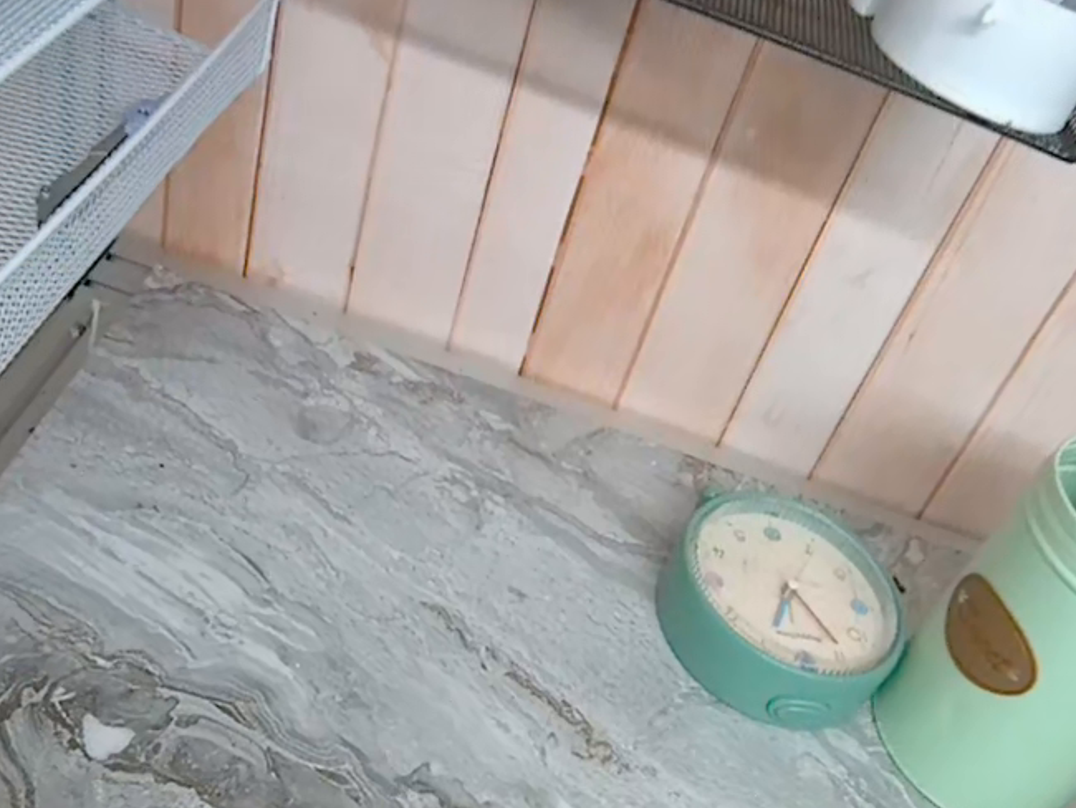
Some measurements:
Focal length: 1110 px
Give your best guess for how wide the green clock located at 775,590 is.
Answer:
Around 11.4 centimeters
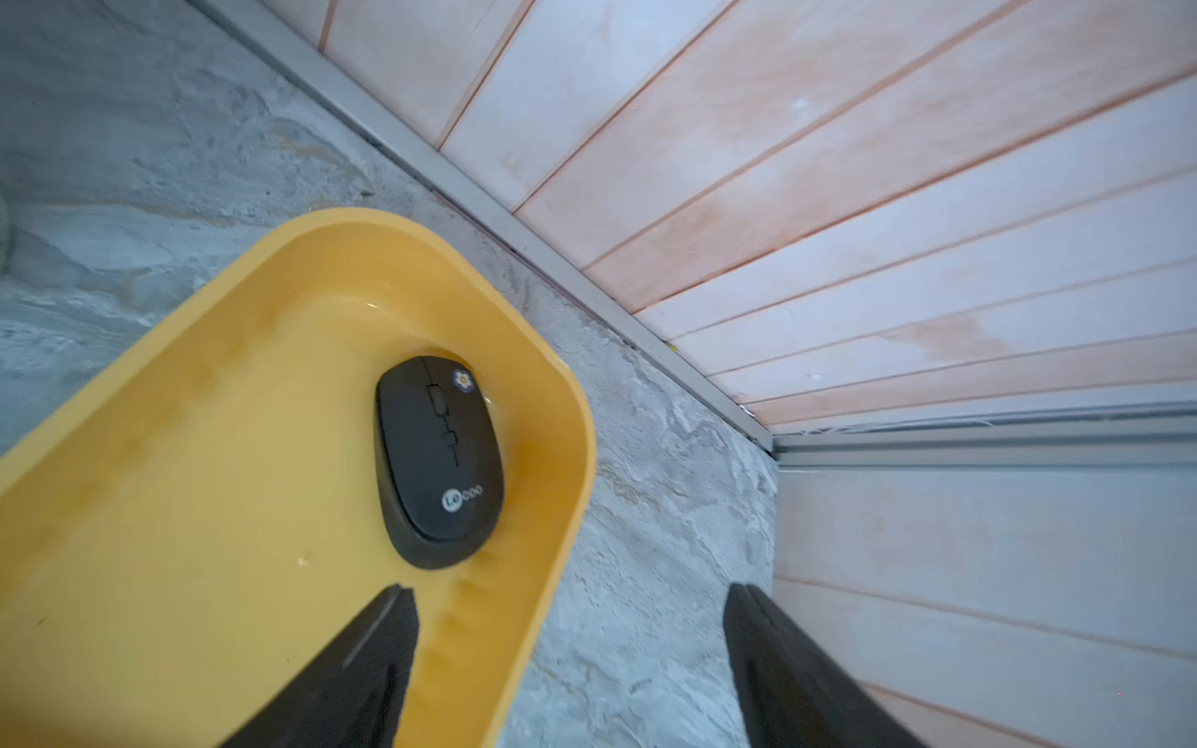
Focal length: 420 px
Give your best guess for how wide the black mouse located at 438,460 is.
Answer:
Around 5.7 centimeters
